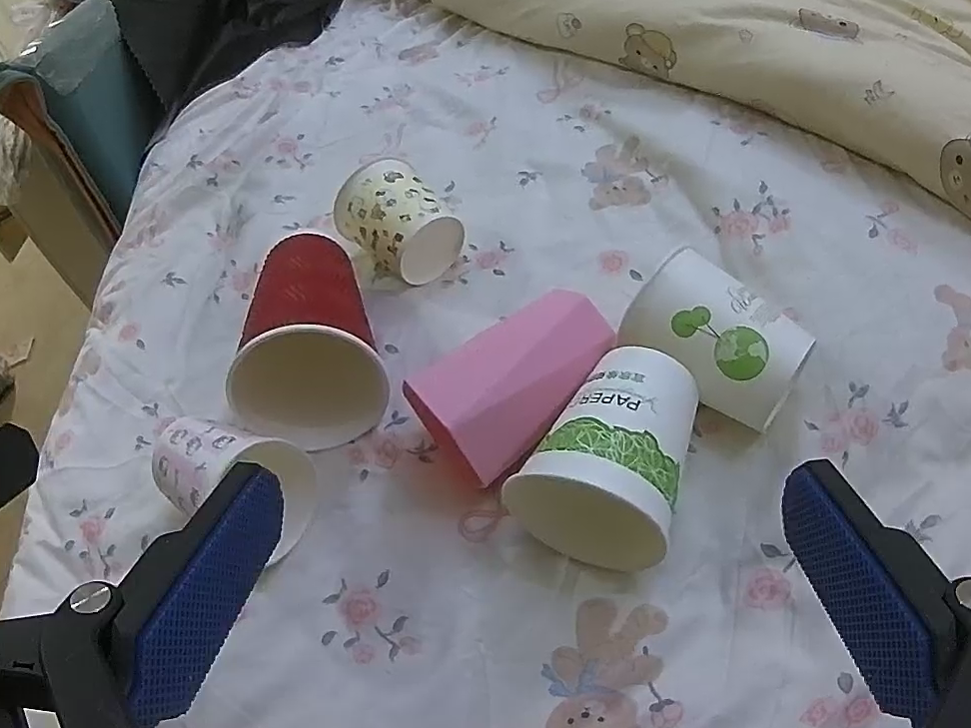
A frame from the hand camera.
Which sits further from the lens, the green-label paper cup seen at (610, 458) or the green globe? Use a full sentence.

Between the green-label paper cup seen at (610, 458) and the green globe, the one that lies farther from the camera is the green globe.

What's the depth to the cream patterned cup seen at (398, 221)? Use a full sentence.

From the lens, the cream patterned cup seen at (398, 221) is about 0.380 m away.

Can you estimate how long the cream patterned cup seen at (398, 221) is? Use a full sentence.

Lengthwise, the cream patterned cup seen at (398, 221) comes in at around 0.092 m.

How far from the camera would you say the pink faceted cup seen at (505, 383) is? Use a full sentence.

Looking through the camera, the pink faceted cup seen at (505, 383) is about 0.273 m away.

Measure the width of the cream patterned cup seen at (398, 221) from the image. Use a full sentence.

The cream patterned cup seen at (398, 221) is roughly 0.061 m across.

How far off is the red ribbed cup seen at (306, 330) from whoever took this picture? Use a full sentence.

Judging by eye, the red ribbed cup seen at (306, 330) is 0.280 m from the camera.

